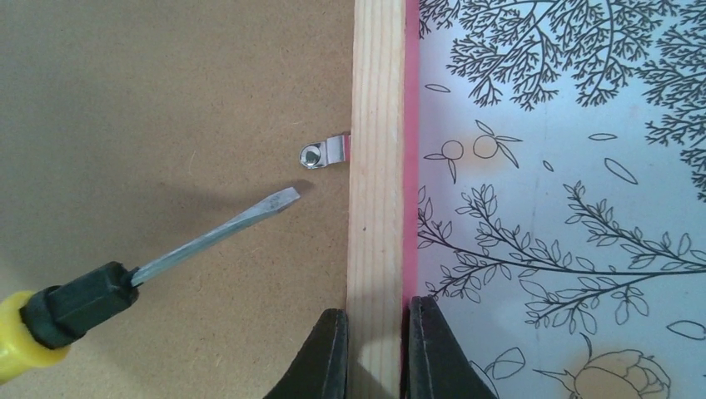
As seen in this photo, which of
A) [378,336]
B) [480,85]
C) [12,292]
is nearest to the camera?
[378,336]

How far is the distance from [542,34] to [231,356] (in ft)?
0.43

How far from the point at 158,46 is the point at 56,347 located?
105mm

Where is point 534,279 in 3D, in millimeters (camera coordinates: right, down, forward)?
(47, 20, 93)

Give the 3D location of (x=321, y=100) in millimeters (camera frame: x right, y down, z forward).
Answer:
(-10, -31, 108)

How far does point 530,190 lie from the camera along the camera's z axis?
0.10 m

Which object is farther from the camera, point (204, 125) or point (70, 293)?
point (204, 125)

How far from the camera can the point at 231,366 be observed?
0.11 m

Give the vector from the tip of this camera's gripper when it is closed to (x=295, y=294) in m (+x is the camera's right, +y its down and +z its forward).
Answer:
(-0.019, -0.007, 0.010)

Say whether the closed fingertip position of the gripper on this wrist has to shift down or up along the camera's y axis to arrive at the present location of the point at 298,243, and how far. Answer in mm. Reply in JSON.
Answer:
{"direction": "up", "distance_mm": 22}

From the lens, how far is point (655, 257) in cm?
8.5

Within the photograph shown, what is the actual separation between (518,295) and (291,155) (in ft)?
0.25

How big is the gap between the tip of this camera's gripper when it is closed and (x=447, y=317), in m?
0.03

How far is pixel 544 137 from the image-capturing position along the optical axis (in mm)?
95

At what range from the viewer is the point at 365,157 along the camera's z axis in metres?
0.09

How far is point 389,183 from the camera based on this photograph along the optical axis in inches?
3.46

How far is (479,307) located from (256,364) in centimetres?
6.8

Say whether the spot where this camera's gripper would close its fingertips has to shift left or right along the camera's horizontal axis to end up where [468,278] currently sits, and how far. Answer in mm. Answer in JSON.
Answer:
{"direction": "right", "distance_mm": 30}

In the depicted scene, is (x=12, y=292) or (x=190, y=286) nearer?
(x=190, y=286)

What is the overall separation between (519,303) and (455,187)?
0.04 m

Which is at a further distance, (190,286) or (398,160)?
(190,286)

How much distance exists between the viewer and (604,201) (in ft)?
0.29

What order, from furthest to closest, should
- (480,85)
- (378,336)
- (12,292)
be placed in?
(12,292), (480,85), (378,336)

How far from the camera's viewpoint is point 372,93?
92 millimetres

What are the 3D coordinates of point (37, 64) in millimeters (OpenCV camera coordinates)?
(-141, -62, 157)

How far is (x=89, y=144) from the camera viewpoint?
14.0 cm

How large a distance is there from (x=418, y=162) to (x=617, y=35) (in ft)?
0.20
